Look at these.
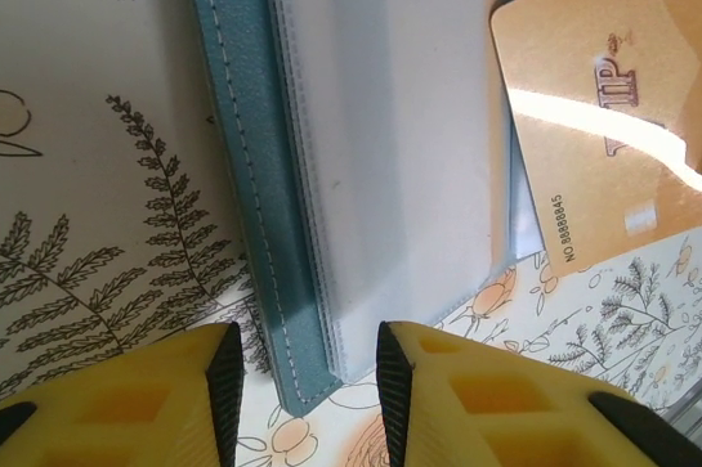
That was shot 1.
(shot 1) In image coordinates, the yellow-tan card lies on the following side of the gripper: right.
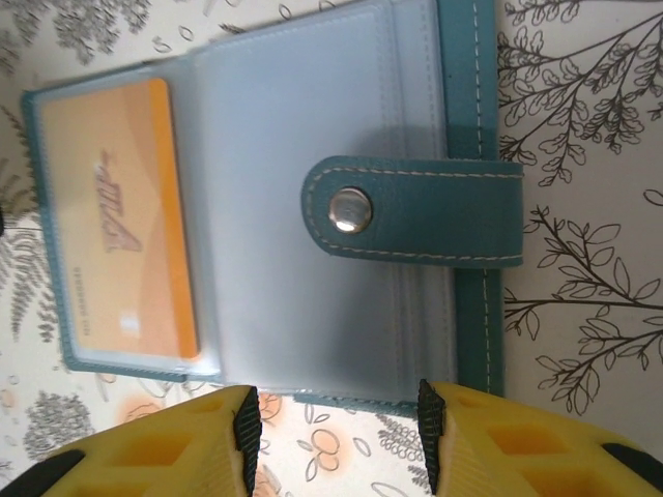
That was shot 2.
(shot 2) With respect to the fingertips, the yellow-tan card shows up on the left side of the frame.
